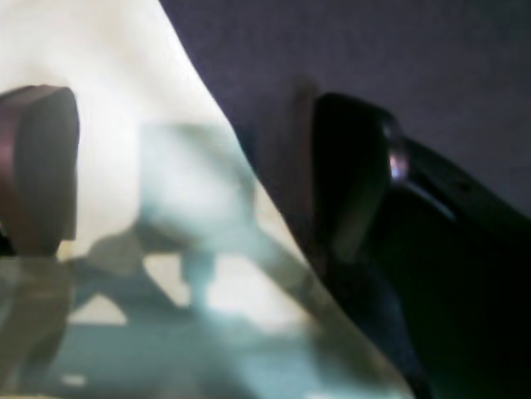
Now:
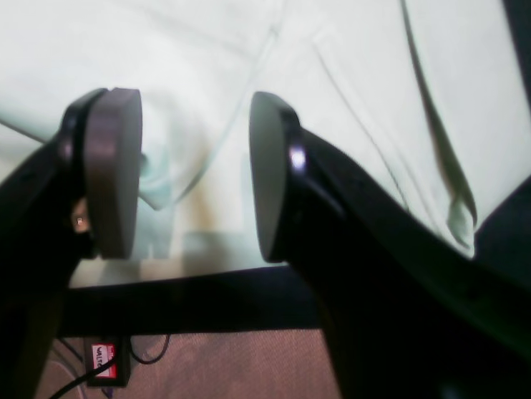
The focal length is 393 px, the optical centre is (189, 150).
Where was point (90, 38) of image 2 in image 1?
out of view
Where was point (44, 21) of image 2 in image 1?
out of view
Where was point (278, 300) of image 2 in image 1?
out of view
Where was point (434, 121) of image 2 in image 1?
out of view
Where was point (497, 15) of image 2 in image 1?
out of view
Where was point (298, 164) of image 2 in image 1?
on the gripper
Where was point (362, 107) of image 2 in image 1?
out of view
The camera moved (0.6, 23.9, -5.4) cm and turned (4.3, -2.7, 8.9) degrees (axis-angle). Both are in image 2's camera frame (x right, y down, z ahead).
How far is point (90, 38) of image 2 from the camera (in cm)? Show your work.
Same point in image 1: out of view, so can't triangulate
Depth ≈ 18.2 cm
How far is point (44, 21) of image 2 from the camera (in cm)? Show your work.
Same point in image 1: out of view, so can't triangulate
Depth ≈ 18.2 cm
